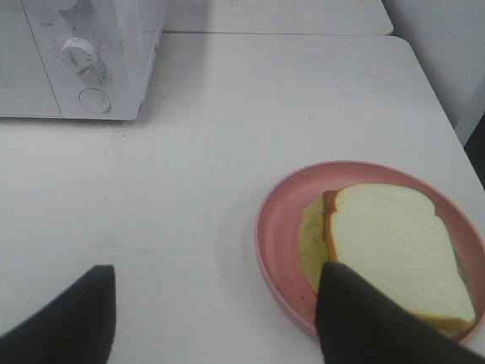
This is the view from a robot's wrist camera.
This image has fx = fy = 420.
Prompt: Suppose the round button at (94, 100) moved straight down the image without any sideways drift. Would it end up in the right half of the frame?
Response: no

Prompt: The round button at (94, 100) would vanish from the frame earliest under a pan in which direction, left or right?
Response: right

